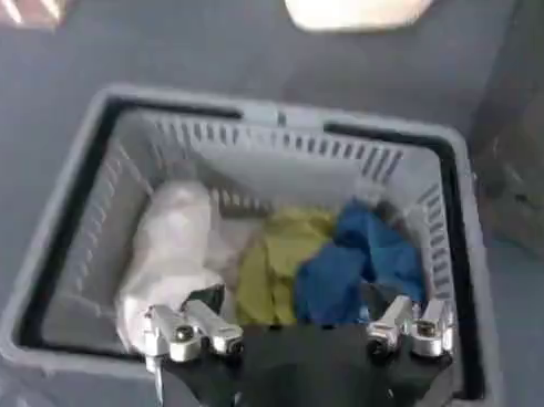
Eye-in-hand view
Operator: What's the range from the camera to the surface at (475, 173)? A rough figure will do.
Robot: Around 22 inches
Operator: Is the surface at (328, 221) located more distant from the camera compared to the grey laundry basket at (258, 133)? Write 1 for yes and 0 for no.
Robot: 1
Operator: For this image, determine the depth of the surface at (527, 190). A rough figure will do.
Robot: Around 19 inches
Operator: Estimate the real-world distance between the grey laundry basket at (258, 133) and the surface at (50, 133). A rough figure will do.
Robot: Around 15 inches
